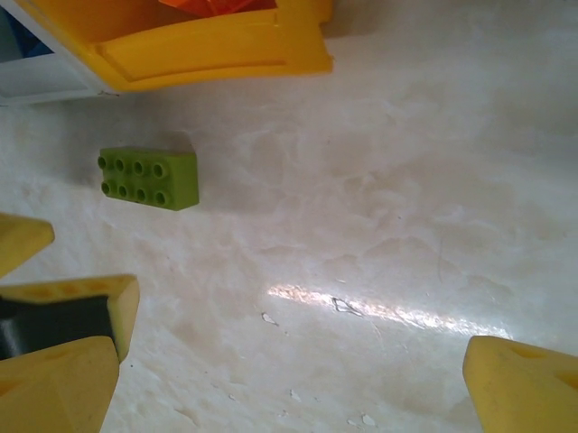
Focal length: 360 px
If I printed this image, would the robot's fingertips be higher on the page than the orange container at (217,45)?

no

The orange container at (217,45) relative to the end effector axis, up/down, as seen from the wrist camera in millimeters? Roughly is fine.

up by 74 millimeters

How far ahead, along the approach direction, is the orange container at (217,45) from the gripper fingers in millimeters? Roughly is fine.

90 millimeters

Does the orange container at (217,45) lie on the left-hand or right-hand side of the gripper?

left

